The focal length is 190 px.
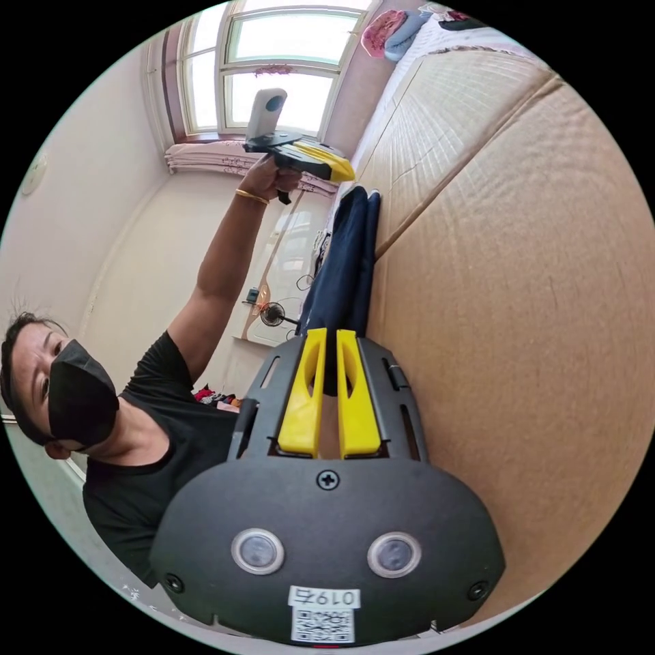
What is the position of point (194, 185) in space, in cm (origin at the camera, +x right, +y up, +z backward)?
(-167.7, 184.6, -161.5)

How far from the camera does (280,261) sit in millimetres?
1686

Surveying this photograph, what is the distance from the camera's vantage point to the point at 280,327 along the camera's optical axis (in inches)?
57.88

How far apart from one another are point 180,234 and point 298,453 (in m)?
2.423

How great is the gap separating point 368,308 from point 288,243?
1.835 m

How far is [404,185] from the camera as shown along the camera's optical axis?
15.3 centimetres

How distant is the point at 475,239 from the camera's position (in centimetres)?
6.8

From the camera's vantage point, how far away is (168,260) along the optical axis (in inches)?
57.92

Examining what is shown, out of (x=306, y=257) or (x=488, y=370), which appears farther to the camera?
(x=306, y=257)

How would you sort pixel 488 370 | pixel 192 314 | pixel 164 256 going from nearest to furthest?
pixel 488 370, pixel 192 314, pixel 164 256

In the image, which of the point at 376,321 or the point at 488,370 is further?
the point at 376,321

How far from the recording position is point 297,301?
5.156ft

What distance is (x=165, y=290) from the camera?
1.440 metres

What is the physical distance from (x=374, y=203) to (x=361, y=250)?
0.084 m

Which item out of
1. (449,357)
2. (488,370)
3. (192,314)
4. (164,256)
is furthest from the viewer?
(164,256)

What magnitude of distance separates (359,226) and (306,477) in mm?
229

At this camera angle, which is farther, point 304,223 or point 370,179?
point 304,223

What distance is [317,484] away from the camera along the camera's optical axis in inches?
1.67

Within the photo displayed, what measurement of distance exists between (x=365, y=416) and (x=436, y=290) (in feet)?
0.252

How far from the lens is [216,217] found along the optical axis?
166.0 cm

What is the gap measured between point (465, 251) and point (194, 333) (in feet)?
1.254

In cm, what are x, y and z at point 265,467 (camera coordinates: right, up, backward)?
(-1.8, -3.9, -4.5)

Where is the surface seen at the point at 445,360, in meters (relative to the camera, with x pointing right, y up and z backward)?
(0.056, -0.013, -0.079)
